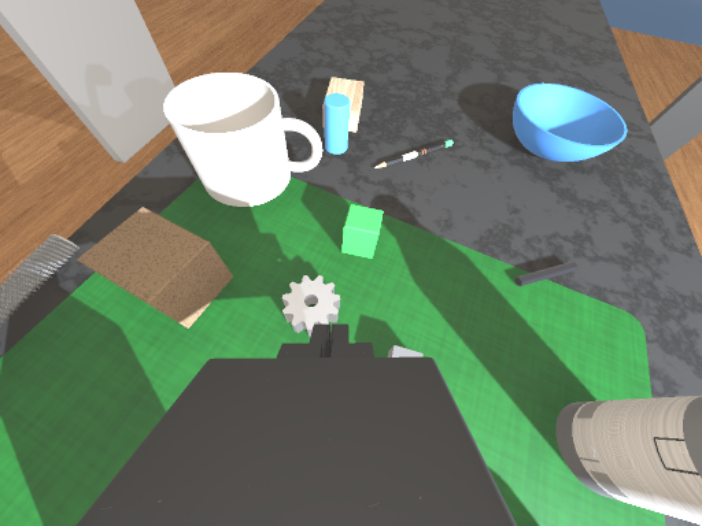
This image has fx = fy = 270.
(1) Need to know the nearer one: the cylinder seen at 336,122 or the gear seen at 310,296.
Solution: The gear
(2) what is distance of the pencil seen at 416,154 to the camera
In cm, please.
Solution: 31.9 centimeters
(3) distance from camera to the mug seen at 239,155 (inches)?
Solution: 8.6 inches
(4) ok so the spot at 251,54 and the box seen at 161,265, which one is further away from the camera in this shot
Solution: The spot at 251,54
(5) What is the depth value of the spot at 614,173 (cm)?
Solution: 33.6 centimeters
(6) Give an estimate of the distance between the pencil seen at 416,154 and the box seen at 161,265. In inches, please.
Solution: 11.0 inches
